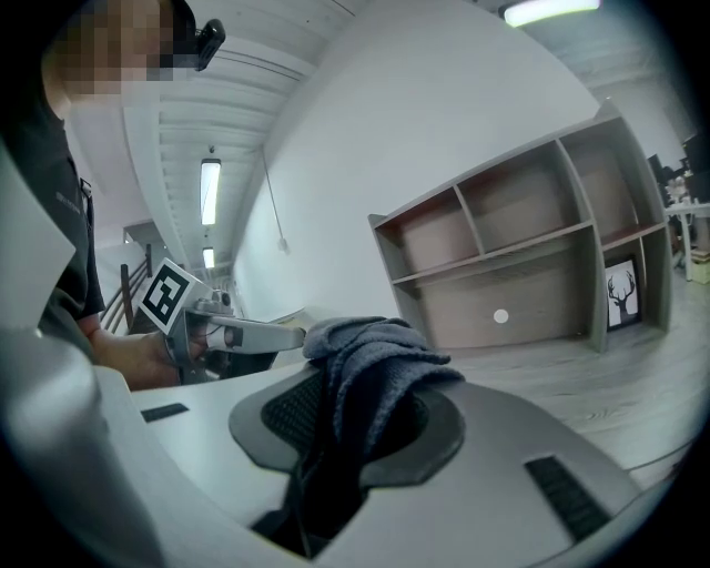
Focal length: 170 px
The depth of pixel (239,140) exceeds that of pixel (415,233) by 0.70m.
A string stretched from pixel (433,257) to pixel (251,199) would measure 2.46m.
Comparing how far pixel (251,199) and pixel (282,152) are from the camera, the nearer is pixel (282,152).
The photo places pixel (433,257) at a depth of 0.61m.
The direct distance between pixel (282,152) and pixel (415,233) works out to 1.46m.
In camera coordinates, pixel (305,216) has a depth of 1.15m.
